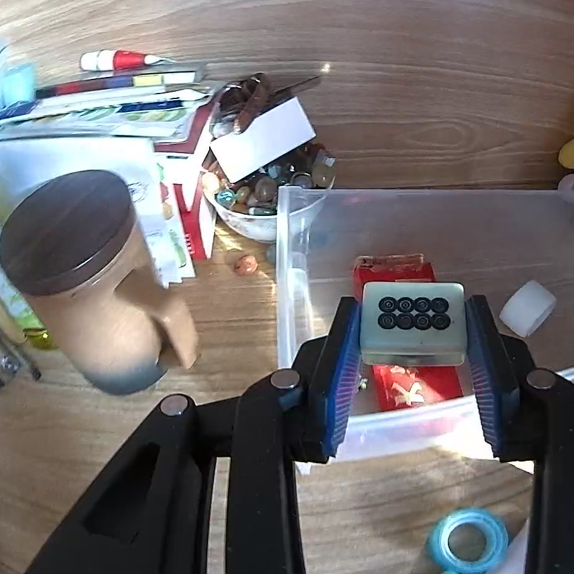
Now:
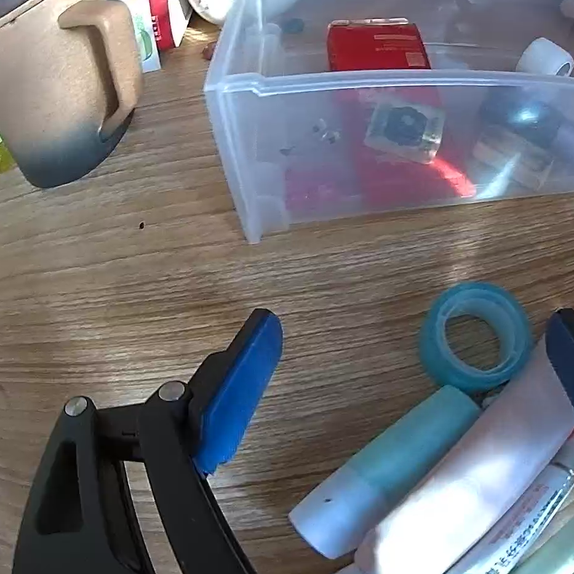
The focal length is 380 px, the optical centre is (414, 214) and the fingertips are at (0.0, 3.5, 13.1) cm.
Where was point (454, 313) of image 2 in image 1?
[454, 527]
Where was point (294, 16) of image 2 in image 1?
[317, 229]
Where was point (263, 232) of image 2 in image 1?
[312, 465]
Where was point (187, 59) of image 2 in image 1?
[220, 270]
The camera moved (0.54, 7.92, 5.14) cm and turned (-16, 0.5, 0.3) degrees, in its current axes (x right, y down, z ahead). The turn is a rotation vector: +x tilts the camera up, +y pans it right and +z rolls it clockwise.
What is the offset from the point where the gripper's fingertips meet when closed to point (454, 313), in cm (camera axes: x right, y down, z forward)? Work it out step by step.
Same point in image 1: (454, 527)
Lens distortion: too large to triangulate
Depth by eye: about 13.3 cm
Right of the camera = (x - centre x) * depth / focal length = (454 - 414) * 13.3 / 380 = 1.4 cm
Down from the camera = (y - centre y) * depth / focal length = (313 - 214) * 13.3 / 380 = 3.5 cm
Offset = (right, down, depth) - fingertips = (1.4, 3.5, 13.3) - (0.0, 3.5, 13.1) = (1.4, 0.0, 0.2) cm
Between the fingers? yes
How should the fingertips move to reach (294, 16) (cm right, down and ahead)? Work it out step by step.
Same point in image 1: (317, 229)
Lens distortion: too large to triangulate
Depth by eye: about 22.1 cm
Right of the camera: about -8.0 cm
Down from the camera: about -13.3 cm
Offset = (right, down, depth) - fingertips = (-8.0, -13.3, 22.1) - (0.0, 3.5, 13.1) = (-8.0, -16.8, 9.0) cm
Between the fingers? no
